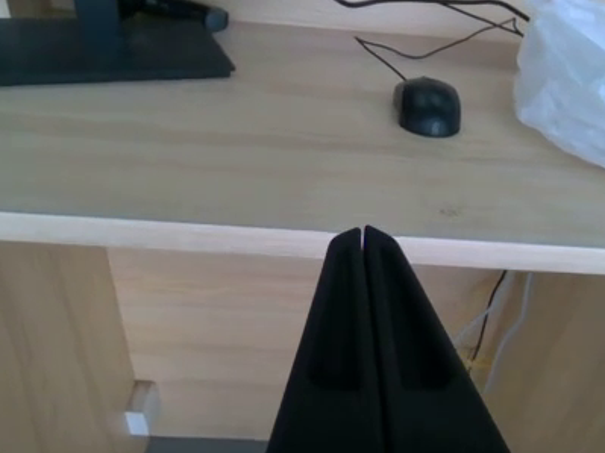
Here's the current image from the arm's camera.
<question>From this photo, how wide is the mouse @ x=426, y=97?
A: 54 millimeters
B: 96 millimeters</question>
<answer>A</answer>
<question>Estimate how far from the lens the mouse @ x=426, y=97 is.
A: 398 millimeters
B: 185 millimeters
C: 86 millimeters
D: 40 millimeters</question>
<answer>A</answer>
